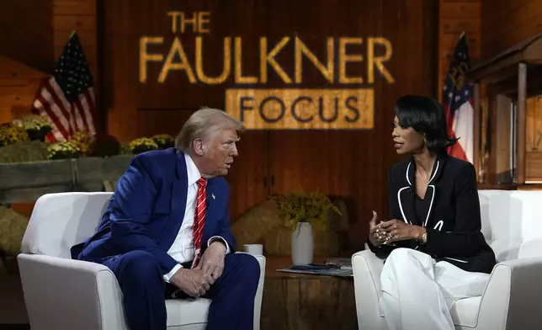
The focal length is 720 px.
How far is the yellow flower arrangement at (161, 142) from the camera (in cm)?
641.4
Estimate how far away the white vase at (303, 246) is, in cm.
405.5
